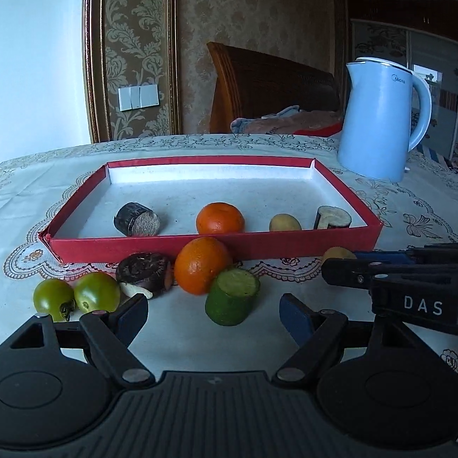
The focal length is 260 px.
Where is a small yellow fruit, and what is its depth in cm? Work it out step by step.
Pixel: (284, 223)
Endpoints: (269, 222), (299, 221)
Size in the image = sqrt((299 - 269)^2 + (222 - 221)^2) = 30 px
Actual size: about 2.8 cm
Depth = focal length * actual size / size in the image = 260 * 2.8 / 30 = 24.3 cm
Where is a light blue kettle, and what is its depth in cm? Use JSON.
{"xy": [382, 123], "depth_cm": 37.4}
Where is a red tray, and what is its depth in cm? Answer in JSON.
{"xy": [282, 245], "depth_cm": 21.9}
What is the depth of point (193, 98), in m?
1.134
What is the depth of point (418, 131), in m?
0.402
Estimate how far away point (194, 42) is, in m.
0.994
